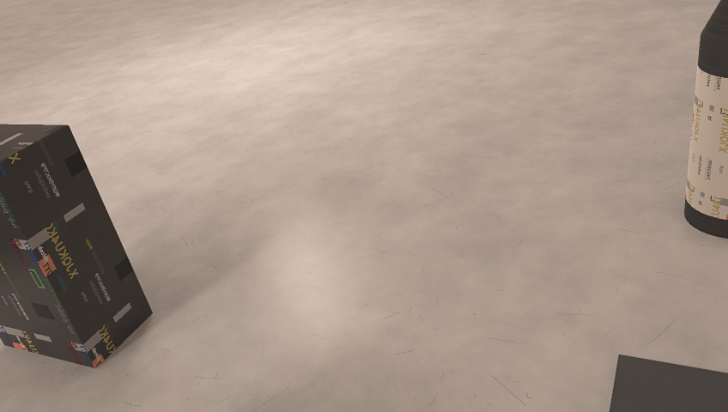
Query: In terms of distance from the camera, by what margin does the spot at pixel (685, 150) exceed the spot at pixel (11, 301)? Report lengths in centimetres. Roughly is fine. Just the number.
Result: 11
Query: For the log: distance between the spot at pixel (707, 149) and the spot at pixel (179, 189)? Report lengths in centimetres. Roughly is fine. Just the number.
Result: 49
Query: Distance of the spot at pixel (108, 301) from camera < 56 cm? Yes or no?
Result: yes
Query: Give the depth of the spot at pixel (179, 189) relative to the camera. Report lengths in centimetres. Roughly is fine. Just the number.
Result: 65
Query: Hey, which is nearer the camera, the spot at pixel (707, 149) or the spot at pixel (21, 116)?
Result: spot at pixel (707, 149)
Query: Depth estimate for the spot at pixel (512, 1), please. Report lengths in centimetres. Roughly is fine. Just the number.
Result: 108
Query: If you stretched a string from the spot at pixel (11, 301) straight to the spot at pixel (685, 150), how long would it be? Report lengths in centimetres. Roughly is fine. Just the number.
Result: 54
Query: how far between the spot at pixel (21, 116) and the spot at pixel (512, 1)
Report lengths in centimetres. Roughly is fine. Just the number.
Result: 85
